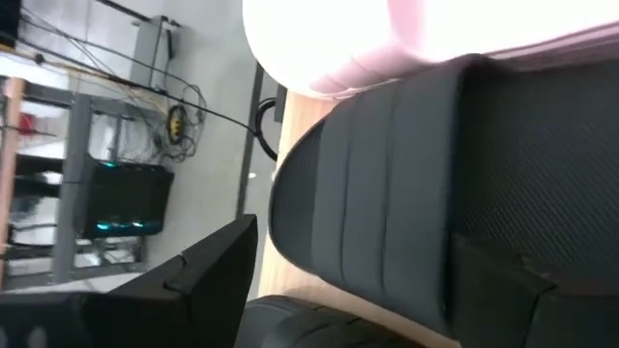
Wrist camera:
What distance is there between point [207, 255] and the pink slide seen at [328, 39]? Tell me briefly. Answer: Approximately 11.3 cm.
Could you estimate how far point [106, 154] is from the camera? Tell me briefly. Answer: 226.2 cm from the camera.
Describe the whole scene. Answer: Black and pink items that look like slide sandals lie close together on a light wooden surface, with dark gripper parts at the bottom of the view. Beyond the edge of the surface is a grey floor with tangled cables. A dark box with small glowing blue-green lights sits within a frame on the left.
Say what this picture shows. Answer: It shows a close-up view from a gripper of black and pink slide-like footwear on a wooden surface, with cables and equipment in the background.
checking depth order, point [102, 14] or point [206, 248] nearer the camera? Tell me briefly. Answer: point [206, 248]
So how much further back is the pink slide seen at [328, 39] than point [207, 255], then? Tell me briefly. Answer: Estimated 7.1 cm.
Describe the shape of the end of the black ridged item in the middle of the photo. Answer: Its end is rounded, with a smooth curved edge.
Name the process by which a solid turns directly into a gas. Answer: Sublimation
